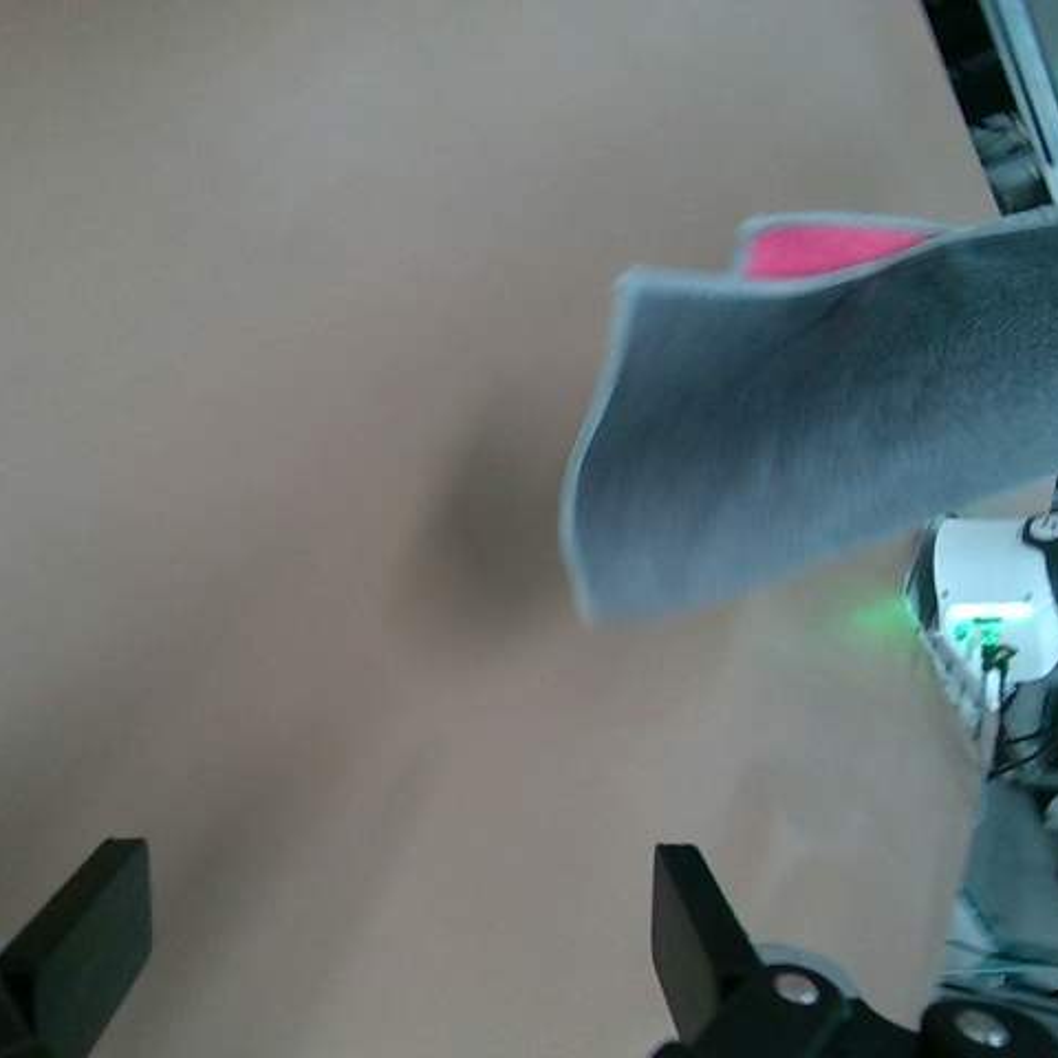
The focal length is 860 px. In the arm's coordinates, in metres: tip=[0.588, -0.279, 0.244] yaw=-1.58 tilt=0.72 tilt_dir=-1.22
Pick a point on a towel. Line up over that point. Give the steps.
Towel: at (884, 373)
Where the gripper would land: (59, 760)
Offset right in the image ≈ 0.194 m
Offset up in the image ≈ 0.135 m
Image right, in the arm's axes = (cos(yaw), sin(yaw)) = (cos(-1.58), sin(-1.58)) = (-0.009, -1.000)
Image up, in the arm's axes = (-sin(yaw), cos(yaw)) = (1.000, -0.009)
Move = offset right * image right + offset up * image up = 0.194 * (-0.009, -1.000) + 0.135 * (1.000, -0.009) = (0.133, -0.195) m
New position = tip + move = (0.588, -0.279) + (0.133, -0.195) = (0.721, -0.474) m
Distance to move = sqrt(0.133^2 + (-0.195)^2) = 0.236 m
Lined up before the move (within 0.02 m)? 0.236 >= 0.02, so no
